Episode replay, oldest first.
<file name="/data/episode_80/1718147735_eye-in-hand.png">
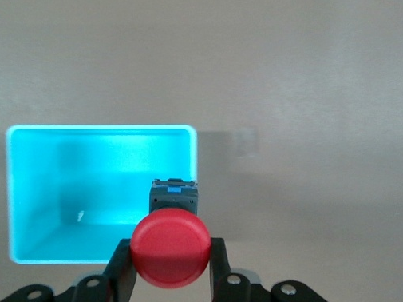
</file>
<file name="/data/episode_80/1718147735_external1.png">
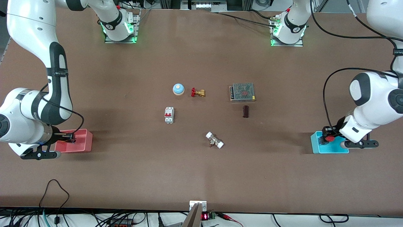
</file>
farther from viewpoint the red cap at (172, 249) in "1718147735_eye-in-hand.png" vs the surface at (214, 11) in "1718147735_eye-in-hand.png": the surface at (214, 11) in "1718147735_eye-in-hand.png"
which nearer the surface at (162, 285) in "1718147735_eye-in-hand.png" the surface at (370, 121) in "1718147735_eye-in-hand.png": the surface at (162, 285) in "1718147735_eye-in-hand.png"
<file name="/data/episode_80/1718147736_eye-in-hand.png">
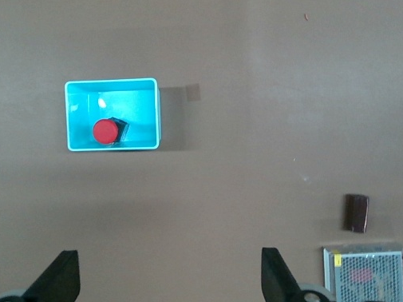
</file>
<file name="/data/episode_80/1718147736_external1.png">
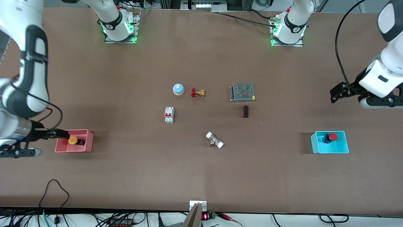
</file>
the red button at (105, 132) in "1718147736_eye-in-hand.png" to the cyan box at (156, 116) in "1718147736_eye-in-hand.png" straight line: 8.1 centimetres
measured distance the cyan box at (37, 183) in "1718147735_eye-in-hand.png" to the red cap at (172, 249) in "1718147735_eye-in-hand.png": 18.0 centimetres
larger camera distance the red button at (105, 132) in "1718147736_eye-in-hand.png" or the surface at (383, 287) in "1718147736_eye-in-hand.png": the surface at (383, 287) in "1718147736_eye-in-hand.png"
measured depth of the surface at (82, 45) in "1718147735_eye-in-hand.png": 29.0 centimetres
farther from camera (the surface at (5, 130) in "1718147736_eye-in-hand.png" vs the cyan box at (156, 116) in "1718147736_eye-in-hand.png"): the surface at (5, 130) in "1718147736_eye-in-hand.png"
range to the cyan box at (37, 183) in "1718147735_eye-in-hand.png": 26.7 centimetres
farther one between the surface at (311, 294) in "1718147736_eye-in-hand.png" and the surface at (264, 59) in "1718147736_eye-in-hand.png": the surface at (264, 59) in "1718147736_eye-in-hand.png"
